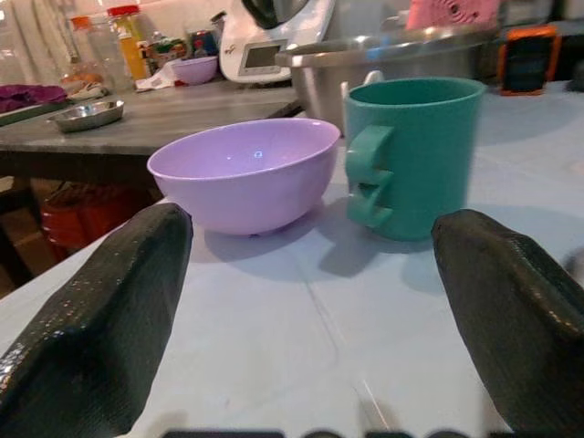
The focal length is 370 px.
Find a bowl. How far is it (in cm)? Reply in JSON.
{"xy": [246, 178], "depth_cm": 21.5}
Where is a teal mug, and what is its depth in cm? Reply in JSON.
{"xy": [411, 128], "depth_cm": 19.1}
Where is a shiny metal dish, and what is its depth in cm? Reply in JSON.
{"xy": [89, 116], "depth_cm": 72.9}
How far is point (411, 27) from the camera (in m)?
0.587
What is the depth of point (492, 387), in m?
0.077
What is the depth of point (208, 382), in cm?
16.7
